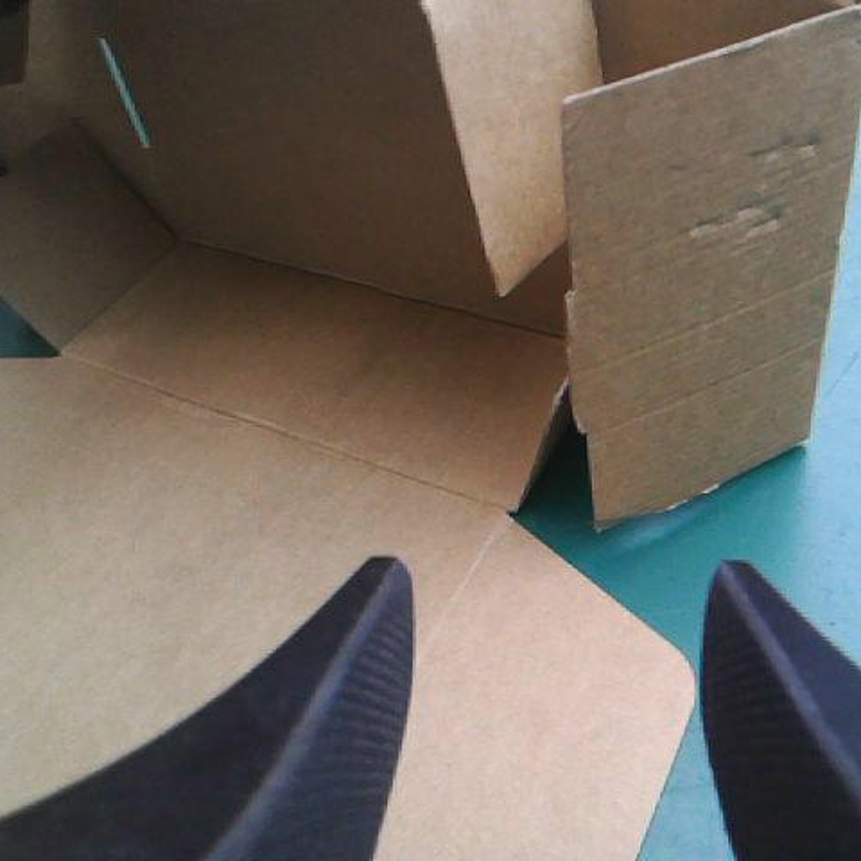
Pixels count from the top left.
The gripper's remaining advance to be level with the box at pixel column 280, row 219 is 34cm.
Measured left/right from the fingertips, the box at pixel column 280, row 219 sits 13cm left.
